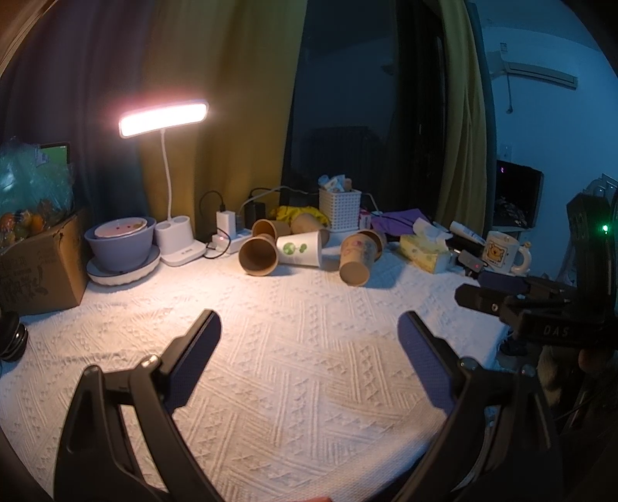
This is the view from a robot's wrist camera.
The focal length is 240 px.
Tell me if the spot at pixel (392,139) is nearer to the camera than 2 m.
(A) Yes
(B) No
(A)
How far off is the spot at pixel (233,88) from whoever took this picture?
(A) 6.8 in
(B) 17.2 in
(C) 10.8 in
(B)
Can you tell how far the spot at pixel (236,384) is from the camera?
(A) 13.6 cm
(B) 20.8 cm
(B)
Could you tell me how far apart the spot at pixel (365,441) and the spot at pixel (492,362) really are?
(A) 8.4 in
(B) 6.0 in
(A)
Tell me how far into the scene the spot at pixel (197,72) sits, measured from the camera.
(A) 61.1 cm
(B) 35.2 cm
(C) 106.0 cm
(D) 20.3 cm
(B)
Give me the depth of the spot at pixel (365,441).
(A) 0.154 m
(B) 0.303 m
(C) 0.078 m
(A)
